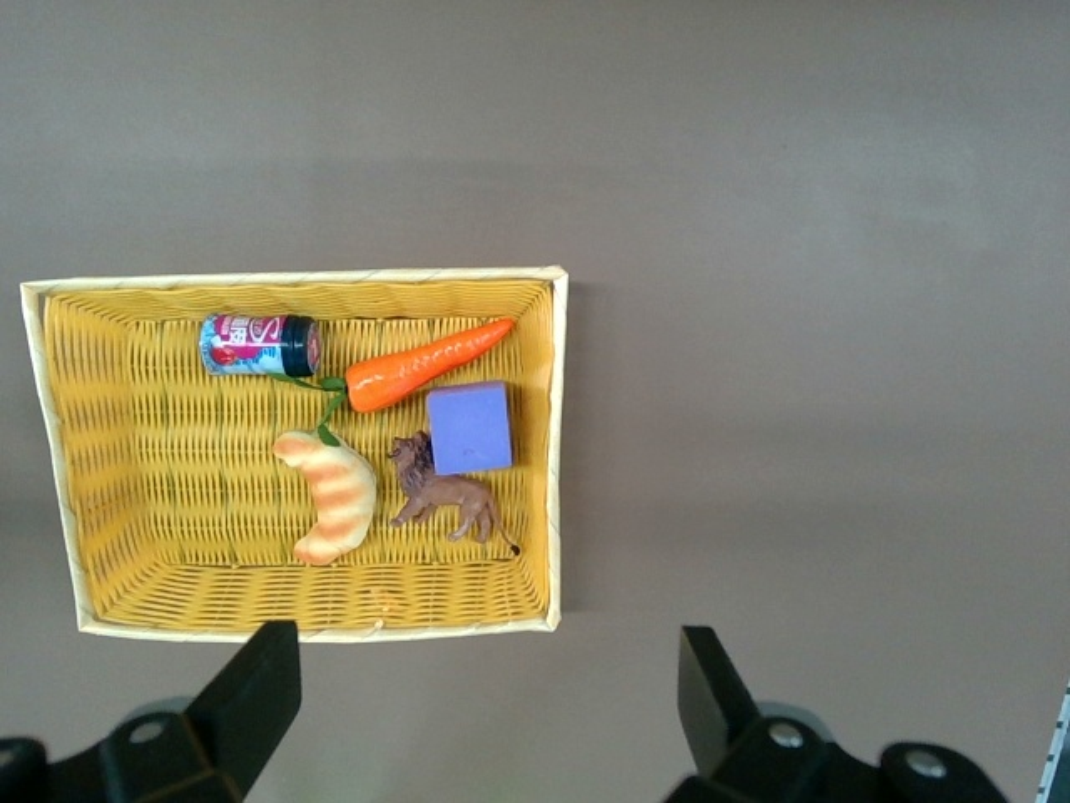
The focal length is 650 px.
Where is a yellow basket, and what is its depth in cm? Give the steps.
Location: (69, 502)
Edges: (52, 464), (558, 451)
Size in pixels = sqrt((558 - 52)^2 + (464 - 451)^2) = 506 px
True size ≈ 38.5 cm
Depth = focal length * true size / size in pixels = 650 * 38.5 / 506 = 49.5 cm
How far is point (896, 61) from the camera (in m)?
0.518
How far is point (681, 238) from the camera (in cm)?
53.7
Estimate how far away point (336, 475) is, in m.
0.522
